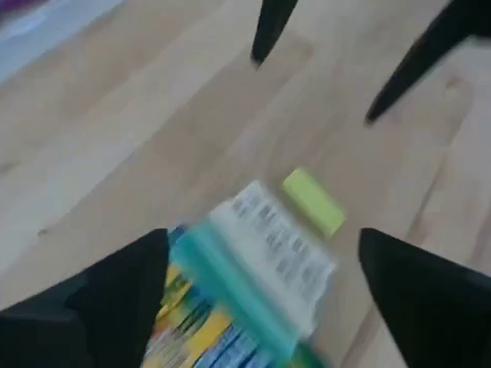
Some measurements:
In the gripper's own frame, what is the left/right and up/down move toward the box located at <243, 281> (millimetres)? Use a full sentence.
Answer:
Pointing the fingers straight at the box located at <243, 281> calls for a shift of 6 millimeters left and 44 millimeters down.
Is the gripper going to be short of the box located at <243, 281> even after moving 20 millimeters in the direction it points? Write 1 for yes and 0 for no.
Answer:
1
